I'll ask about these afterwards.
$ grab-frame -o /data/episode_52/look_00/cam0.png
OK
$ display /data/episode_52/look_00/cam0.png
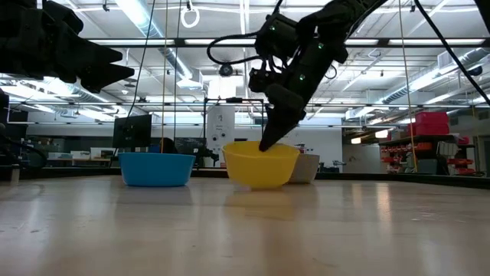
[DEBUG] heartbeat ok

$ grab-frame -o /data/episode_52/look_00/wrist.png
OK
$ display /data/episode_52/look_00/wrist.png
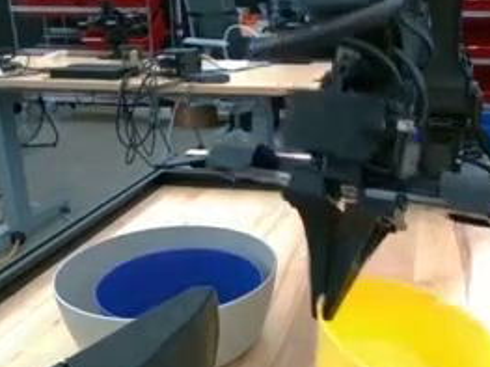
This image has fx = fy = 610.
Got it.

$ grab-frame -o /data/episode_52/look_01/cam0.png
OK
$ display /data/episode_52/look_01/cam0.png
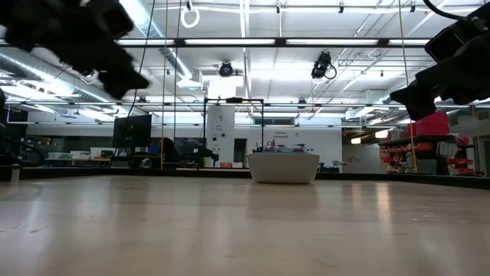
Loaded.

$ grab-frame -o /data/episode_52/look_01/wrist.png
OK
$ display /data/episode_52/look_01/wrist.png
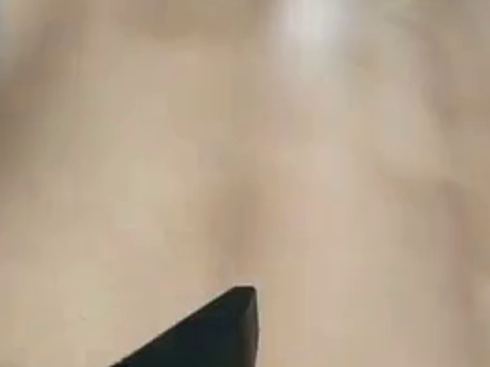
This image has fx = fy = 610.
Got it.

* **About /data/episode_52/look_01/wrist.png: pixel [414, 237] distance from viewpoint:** 0.33 m
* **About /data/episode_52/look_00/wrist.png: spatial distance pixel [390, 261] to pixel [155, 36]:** 3.33 m
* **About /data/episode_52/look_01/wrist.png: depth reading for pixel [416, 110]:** 0.41 m
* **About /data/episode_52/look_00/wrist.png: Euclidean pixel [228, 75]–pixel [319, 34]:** 1.98 m
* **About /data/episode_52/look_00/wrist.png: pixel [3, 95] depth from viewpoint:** 2.80 m
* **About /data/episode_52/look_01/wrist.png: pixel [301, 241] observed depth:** 0.32 m
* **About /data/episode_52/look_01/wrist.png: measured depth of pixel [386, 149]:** 0.38 m
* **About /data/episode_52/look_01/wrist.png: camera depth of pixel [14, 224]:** 0.30 m
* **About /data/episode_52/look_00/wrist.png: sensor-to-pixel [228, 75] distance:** 2.27 m
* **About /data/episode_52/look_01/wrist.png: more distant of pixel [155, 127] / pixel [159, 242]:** Pixel [155, 127]
